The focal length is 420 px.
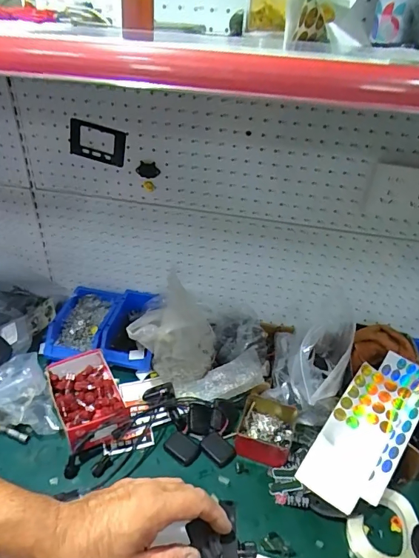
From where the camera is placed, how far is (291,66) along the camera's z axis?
0.390 m

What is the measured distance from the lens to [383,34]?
588 mm

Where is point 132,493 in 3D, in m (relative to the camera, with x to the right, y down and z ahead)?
(-0.069, 0.191, 0.370)

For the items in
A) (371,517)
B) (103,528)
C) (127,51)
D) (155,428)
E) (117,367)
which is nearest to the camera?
(103,528)

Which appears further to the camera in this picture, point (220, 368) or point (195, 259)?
point (195, 259)

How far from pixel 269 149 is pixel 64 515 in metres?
0.625

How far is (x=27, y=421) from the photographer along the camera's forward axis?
2.464 ft

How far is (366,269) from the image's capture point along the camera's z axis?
85.4 centimetres

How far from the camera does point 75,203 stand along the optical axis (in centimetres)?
88.3

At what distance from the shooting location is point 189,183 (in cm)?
82.0

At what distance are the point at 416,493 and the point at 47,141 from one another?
3.056 ft

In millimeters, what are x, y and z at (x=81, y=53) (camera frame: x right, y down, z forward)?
(-132, -232, 429)

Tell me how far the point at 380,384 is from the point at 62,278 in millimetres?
748

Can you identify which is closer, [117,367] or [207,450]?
[207,450]

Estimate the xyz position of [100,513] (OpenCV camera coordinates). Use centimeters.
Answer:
(-9.3, 19.9, 35.5)

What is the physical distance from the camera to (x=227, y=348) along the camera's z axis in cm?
87.5

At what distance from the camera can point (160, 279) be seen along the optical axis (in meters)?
0.978

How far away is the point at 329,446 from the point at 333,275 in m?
0.338

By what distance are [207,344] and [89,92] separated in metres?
0.523

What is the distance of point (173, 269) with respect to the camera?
0.959 m

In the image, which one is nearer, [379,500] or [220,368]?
[379,500]

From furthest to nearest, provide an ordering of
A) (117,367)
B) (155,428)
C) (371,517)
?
(117,367)
(155,428)
(371,517)

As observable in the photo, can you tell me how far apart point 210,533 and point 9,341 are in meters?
0.683
